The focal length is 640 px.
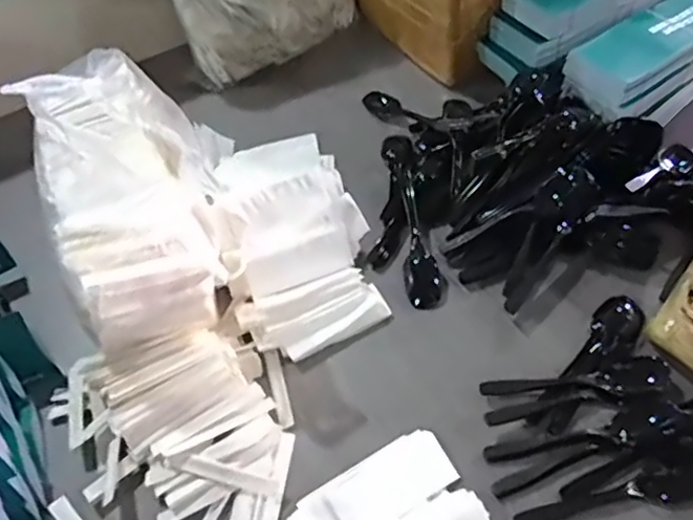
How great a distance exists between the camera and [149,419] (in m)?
0.524

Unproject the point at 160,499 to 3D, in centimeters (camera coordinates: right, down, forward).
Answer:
(-13.9, 18.3, 51.1)

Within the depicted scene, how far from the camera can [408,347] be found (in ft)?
1.884

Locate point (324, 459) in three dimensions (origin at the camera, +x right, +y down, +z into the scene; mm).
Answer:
(-16, 160, 521)

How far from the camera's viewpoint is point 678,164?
632 millimetres

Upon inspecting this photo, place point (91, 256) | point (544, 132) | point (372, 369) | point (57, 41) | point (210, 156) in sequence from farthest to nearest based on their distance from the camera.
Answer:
point (57, 41)
point (210, 156)
point (544, 132)
point (372, 369)
point (91, 256)

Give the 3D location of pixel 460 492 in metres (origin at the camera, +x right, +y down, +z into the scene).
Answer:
(0.087, 0.175, 0.478)

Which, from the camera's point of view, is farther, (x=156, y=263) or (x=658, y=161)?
(x=658, y=161)

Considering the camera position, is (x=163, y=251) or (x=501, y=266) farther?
(x=501, y=266)

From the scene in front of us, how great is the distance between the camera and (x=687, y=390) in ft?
1.683

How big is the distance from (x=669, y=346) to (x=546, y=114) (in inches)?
10.20

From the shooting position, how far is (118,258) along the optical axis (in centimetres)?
50.6

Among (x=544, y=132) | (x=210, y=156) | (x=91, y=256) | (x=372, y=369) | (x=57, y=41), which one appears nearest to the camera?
(x=91, y=256)

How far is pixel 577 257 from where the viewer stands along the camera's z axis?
0.607m

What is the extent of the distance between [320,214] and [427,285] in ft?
0.407

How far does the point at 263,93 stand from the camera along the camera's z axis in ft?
2.696

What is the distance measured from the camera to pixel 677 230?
0.589 m

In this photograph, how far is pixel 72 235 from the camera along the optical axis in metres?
0.526

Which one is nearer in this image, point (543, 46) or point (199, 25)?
point (543, 46)

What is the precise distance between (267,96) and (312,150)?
0.435ft

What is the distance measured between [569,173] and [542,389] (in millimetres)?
190

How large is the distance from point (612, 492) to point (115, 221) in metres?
0.440

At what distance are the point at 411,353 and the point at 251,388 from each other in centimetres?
14.1
